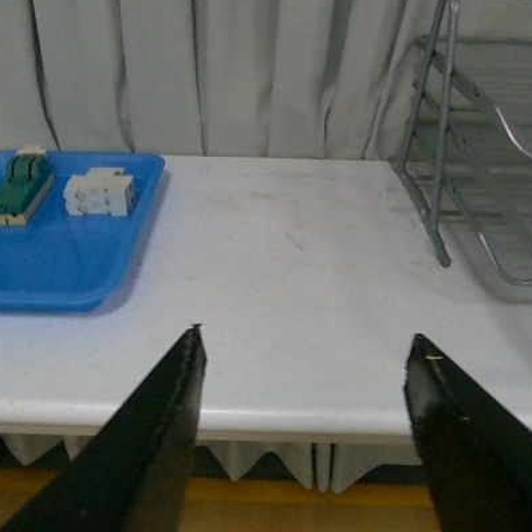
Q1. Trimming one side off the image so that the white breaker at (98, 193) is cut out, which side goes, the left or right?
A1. left

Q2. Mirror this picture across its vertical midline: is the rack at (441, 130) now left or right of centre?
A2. left

